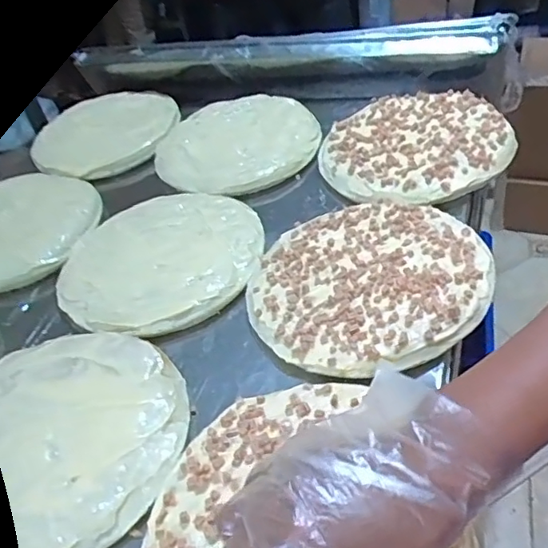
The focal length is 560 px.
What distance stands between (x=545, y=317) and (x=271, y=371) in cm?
21.8

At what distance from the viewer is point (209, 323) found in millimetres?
501

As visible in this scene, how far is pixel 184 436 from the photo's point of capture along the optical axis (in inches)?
16.28

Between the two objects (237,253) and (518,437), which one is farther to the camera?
(237,253)

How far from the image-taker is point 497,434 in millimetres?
260

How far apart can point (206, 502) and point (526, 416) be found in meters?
0.198

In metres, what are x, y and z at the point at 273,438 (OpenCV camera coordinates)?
(0.000, 0.109, 0.373)

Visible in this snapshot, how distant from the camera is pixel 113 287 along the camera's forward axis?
0.524m

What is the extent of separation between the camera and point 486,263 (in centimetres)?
46.4

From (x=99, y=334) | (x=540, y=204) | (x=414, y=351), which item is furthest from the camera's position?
(x=540, y=204)

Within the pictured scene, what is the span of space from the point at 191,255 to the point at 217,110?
25.5 centimetres

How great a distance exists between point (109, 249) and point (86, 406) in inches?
7.07

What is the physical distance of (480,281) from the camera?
1.473ft

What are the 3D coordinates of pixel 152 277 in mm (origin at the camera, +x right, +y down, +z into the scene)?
(-114, 3, 531)

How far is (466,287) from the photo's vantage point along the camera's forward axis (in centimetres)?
44.4

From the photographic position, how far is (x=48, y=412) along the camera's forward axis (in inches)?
17.02

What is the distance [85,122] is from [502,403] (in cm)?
63.7

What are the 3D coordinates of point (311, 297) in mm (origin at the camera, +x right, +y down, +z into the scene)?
(31, 20, 474)

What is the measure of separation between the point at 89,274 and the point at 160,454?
21.5 cm

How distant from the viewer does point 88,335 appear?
19.31 inches

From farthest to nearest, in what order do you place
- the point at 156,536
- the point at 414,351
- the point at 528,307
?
the point at 528,307 > the point at 414,351 > the point at 156,536

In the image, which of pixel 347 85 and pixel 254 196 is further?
pixel 347 85

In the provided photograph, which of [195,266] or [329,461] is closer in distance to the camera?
[329,461]
